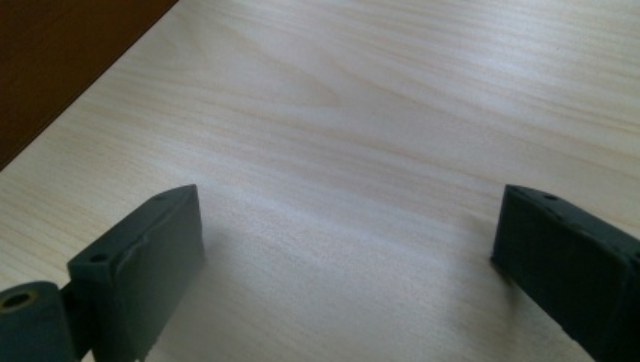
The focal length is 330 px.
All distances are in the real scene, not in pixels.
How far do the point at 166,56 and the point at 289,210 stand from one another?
0.292 feet

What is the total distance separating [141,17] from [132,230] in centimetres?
12.2

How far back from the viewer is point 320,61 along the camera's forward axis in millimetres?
137

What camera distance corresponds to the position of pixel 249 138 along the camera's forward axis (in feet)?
0.395

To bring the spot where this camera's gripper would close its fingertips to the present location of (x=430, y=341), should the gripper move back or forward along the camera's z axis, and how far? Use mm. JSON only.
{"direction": "back", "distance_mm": 22}

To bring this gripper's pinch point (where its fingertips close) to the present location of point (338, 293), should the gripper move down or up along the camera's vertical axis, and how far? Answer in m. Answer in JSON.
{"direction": "down", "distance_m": 0.026}

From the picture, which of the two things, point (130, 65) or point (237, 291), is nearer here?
point (237, 291)

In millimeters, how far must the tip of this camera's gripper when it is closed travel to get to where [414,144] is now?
33

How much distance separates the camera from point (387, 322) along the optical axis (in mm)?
92

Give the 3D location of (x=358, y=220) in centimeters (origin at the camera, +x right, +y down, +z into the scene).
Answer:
(1.3, 1.3, 10.6)

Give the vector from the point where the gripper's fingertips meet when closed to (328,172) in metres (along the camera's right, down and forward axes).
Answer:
(-0.006, -0.009, 0.001)

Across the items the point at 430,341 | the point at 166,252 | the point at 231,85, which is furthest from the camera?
the point at 231,85

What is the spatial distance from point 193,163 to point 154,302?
0.196 feet

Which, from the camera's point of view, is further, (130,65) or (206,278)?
(130,65)

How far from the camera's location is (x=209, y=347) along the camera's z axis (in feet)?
0.295

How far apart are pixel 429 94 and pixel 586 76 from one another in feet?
0.215

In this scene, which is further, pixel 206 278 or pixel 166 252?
pixel 206 278

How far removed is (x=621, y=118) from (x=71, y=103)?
211mm

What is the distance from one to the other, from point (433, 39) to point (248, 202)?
106 millimetres

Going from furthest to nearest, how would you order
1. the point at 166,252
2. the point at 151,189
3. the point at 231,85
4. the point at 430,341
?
1. the point at 231,85
2. the point at 151,189
3. the point at 430,341
4. the point at 166,252

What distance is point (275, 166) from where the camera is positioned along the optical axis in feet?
0.377

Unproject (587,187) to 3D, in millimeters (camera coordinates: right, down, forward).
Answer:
(91, 2, 110)

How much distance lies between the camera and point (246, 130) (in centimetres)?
12.2

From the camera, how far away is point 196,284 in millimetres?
97

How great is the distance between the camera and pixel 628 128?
120 mm

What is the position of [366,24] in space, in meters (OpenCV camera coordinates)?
(0.021, -0.070, 0.147)

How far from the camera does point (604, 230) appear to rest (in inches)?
2.50
